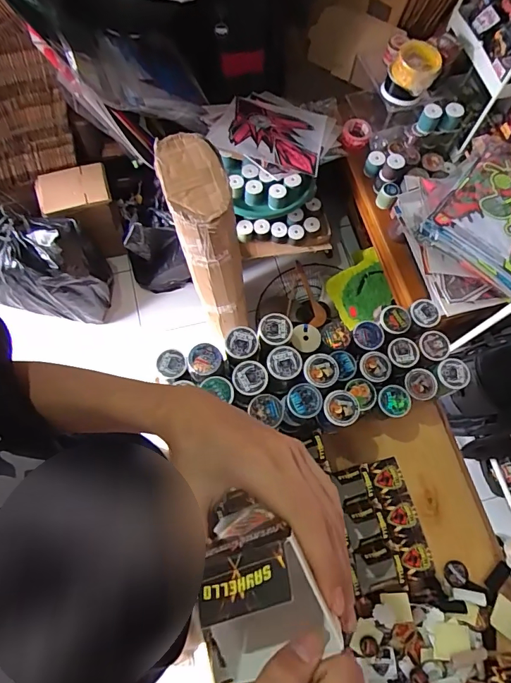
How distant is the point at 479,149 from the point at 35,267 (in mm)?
1413

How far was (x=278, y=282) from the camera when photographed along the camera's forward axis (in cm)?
178.1

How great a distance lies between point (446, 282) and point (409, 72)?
2.067 feet

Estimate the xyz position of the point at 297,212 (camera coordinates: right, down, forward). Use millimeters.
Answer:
(149, -454, 1511)

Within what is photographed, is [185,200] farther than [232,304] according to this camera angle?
No

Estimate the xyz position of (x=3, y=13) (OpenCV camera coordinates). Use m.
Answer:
(-0.645, -0.840, 1.099)

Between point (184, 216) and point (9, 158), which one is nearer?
point (184, 216)

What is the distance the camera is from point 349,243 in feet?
6.322

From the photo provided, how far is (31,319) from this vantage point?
1.682m

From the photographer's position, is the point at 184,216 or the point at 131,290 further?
the point at 131,290

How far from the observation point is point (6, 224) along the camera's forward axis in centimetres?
139.0

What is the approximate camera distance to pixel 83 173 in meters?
1.594

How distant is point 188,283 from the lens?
1.724m

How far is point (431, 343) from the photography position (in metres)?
0.768

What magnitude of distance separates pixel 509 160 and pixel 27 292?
5.143 feet

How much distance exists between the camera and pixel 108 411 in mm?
357

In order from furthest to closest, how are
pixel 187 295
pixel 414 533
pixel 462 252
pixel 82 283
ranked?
pixel 187 295, pixel 82 283, pixel 462 252, pixel 414 533

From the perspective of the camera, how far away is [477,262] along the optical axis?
1137 mm

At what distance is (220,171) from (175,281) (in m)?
0.768

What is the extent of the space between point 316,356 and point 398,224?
2.692ft

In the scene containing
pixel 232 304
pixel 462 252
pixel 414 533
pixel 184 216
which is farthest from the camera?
pixel 232 304

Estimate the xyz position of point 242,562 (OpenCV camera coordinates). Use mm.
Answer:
(-7, 114, 223)

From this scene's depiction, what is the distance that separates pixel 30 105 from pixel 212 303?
85.7cm
